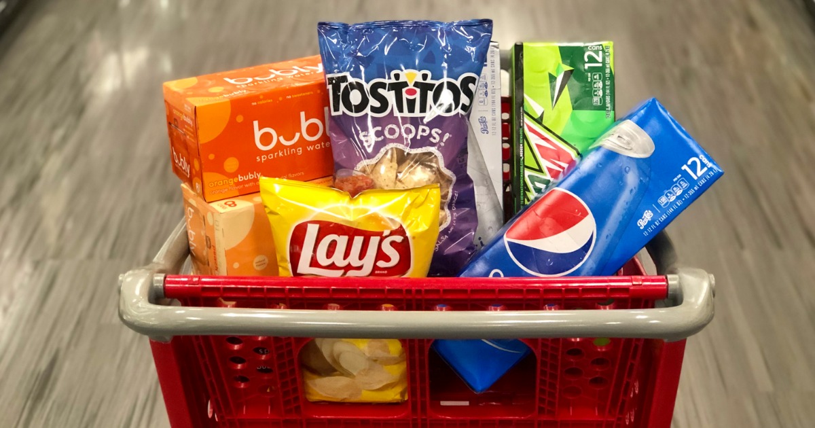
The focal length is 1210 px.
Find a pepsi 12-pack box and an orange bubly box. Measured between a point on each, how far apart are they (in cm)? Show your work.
Pepsi 12-pack box: at (591, 219), depth ≈ 140.2 cm
Orange bubly box: at (248, 127), depth ≈ 146.1 cm
Offset in the image plane ≈ 41.8 cm
Depth offset = 146.1 - 140.2 = 5.9 cm
Total distance = sqrt(offset in the image plane^2 + depth offset^2) = sqrt(41.8^2 + 5.9^2) = 42.2 cm
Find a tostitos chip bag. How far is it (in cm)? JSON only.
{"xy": [407, 115], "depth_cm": 150.3}
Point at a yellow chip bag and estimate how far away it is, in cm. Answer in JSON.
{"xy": [351, 229], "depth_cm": 138.3}
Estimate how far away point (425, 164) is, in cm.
152.3
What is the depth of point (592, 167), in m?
1.41
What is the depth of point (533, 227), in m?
1.42
